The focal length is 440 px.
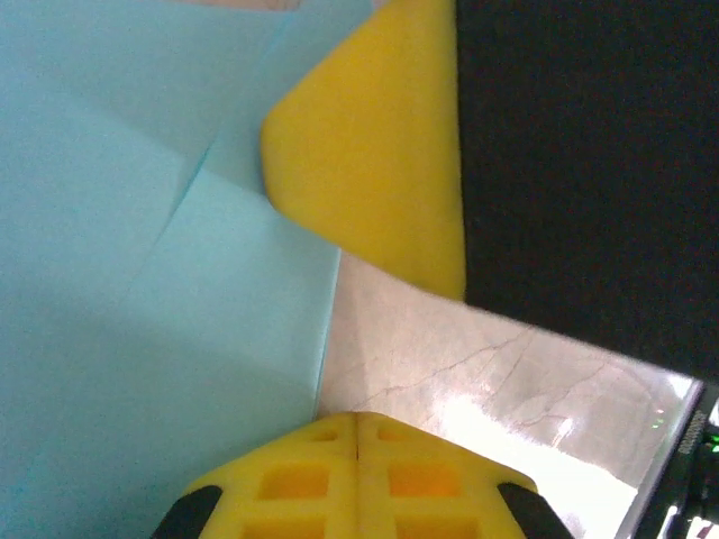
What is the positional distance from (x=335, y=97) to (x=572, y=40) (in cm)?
2.7

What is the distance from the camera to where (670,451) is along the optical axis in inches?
11.42

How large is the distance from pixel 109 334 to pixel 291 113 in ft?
0.135

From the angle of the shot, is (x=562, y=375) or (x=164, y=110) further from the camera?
(x=562, y=375)

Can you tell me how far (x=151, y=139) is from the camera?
0.063m

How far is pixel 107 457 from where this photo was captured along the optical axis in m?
0.065

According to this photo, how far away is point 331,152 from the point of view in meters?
0.058

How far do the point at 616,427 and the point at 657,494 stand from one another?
11.0cm

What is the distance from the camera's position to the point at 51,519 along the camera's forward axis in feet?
0.200

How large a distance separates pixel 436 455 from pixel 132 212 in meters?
0.060

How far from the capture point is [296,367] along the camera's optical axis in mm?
85

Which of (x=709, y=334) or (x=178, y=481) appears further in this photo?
(x=178, y=481)

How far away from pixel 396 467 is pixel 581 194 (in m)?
0.051

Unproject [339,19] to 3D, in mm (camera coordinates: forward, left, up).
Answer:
(81, 2, 47)

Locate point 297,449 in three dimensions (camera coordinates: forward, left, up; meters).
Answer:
(0.074, 0.009, -0.030)

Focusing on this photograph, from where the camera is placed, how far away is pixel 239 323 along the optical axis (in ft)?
0.250

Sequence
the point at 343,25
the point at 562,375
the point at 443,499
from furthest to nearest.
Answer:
1. the point at 562,375
2. the point at 343,25
3. the point at 443,499

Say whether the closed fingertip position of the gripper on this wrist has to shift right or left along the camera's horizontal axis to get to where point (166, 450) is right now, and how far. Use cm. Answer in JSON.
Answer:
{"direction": "left", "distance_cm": 3.1}

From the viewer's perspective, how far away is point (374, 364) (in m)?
0.099

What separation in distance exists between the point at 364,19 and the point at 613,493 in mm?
255

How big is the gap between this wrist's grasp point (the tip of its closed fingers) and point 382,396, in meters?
0.013

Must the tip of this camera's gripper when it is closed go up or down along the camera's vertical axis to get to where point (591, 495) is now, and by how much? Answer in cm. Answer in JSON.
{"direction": "down", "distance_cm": 7.1}

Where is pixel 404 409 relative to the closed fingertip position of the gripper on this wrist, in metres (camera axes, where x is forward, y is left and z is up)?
(0.015, -0.012, 0.001)

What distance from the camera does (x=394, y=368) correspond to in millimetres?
104

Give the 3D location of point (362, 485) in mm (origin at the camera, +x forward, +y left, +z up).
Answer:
(63, -1, -31)

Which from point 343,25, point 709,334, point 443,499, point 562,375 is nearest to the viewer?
point 709,334

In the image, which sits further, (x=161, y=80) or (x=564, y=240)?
(x=161, y=80)
